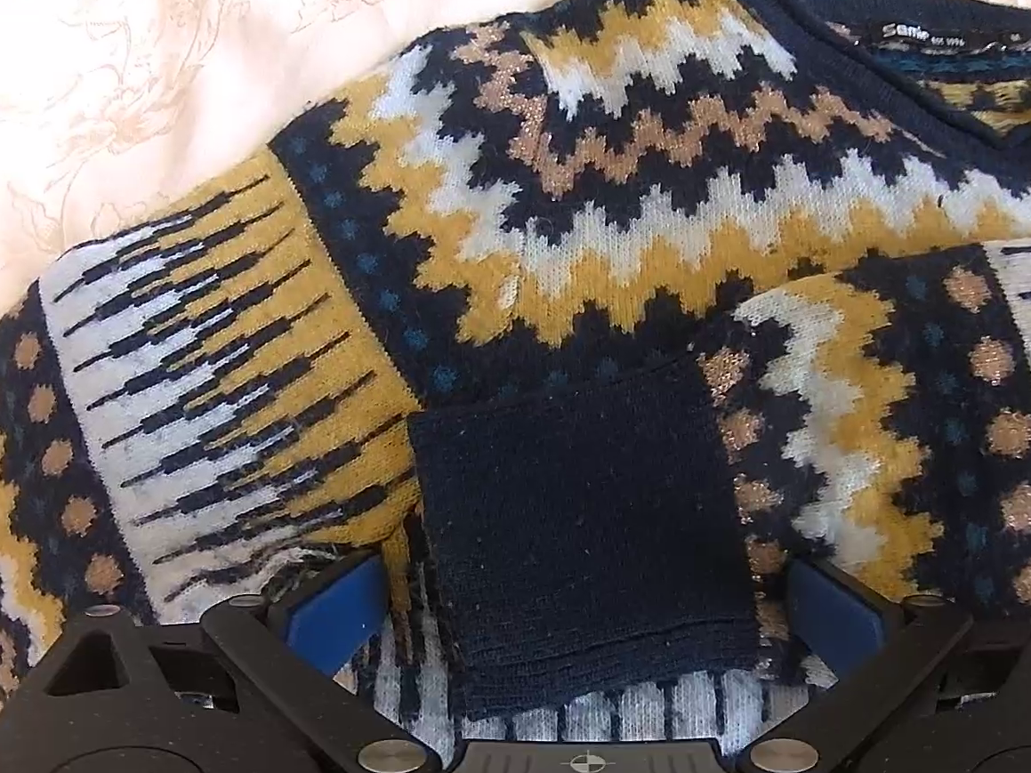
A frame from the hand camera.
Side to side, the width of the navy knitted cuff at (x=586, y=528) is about 6.5 cm.
